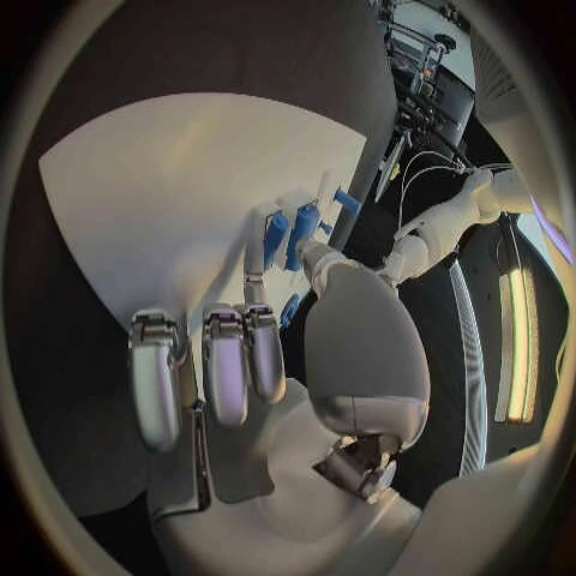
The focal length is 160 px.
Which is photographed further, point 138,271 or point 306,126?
point 306,126

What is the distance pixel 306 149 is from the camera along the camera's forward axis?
0.421ft

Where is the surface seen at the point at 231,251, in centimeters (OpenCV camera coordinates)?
(-4.2, -2.3, 12.4)

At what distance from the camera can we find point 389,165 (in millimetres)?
1123

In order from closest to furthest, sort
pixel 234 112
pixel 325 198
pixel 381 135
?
pixel 234 112
pixel 325 198
pixel 381 135

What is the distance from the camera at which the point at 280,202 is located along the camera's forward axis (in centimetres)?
13.4

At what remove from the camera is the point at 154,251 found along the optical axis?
0.070 meters

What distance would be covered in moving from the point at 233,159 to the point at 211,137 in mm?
19

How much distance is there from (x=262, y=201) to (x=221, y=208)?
0.128ft

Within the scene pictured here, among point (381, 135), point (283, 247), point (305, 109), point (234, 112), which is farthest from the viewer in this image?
point (381, 135)

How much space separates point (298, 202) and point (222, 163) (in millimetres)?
77

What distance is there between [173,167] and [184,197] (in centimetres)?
1.5

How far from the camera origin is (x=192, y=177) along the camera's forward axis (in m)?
0.069

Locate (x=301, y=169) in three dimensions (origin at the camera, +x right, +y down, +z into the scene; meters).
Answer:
(0.018, -0.092, 0.140)

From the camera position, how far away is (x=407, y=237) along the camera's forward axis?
0.337 m

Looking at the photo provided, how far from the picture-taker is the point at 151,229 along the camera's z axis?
2.51 inches

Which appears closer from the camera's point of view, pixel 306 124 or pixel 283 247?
pixel 306 124

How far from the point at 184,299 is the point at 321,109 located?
0.577 feet

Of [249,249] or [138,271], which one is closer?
[138,271]

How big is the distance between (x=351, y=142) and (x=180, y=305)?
270 millimetres

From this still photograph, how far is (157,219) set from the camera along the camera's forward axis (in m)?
0.064

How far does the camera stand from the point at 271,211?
12.1 centimetres

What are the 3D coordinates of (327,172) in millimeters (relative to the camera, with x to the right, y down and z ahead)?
(56, -118, 182)
